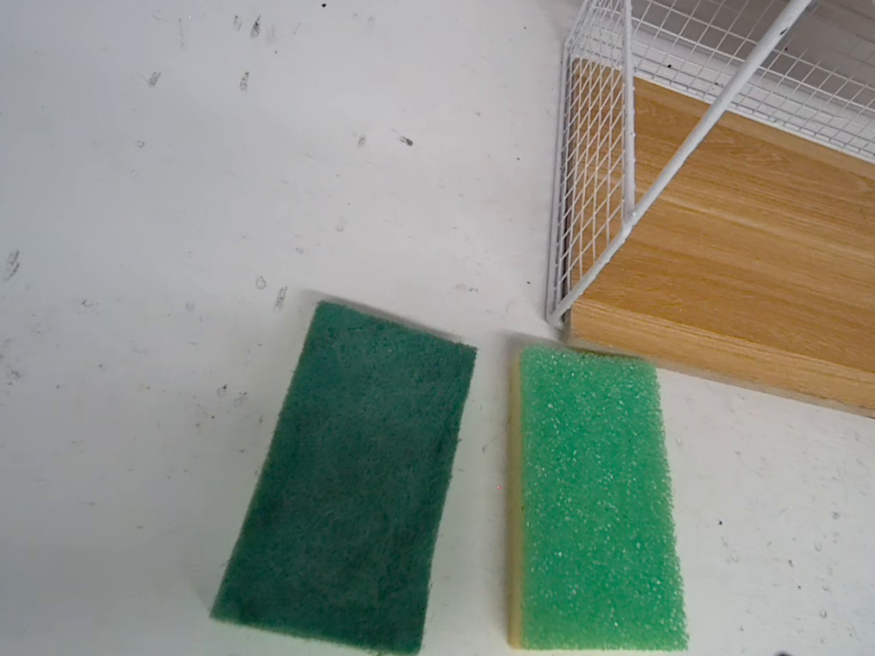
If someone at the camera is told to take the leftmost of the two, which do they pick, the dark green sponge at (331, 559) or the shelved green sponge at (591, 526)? the dark green sponge
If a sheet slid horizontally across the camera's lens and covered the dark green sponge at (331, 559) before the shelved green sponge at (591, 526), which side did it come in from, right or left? left
